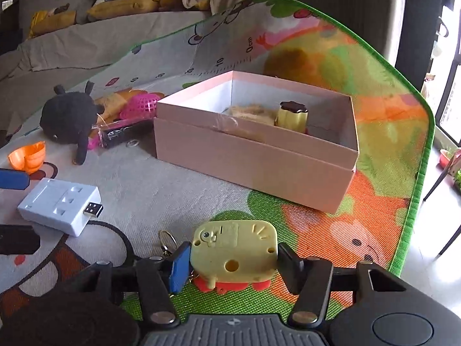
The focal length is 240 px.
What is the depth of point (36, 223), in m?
0.17
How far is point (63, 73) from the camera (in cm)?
99.7
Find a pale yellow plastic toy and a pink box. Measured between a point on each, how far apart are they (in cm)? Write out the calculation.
Pale yellow plastic toy: at (234, 255), depth ≈ 12.9 cm
Pink box: at (310, 170), depth ≈ 19.4 cm
Gap across the image ≈ 8.2 cm
Depth gap = 19.4 - 12.9 = 6.5 cm
Total distance = √(gap across the image² + depth gap²) = √(8.2² + 6.5²) = 10.5 cm
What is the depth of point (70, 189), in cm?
18.4
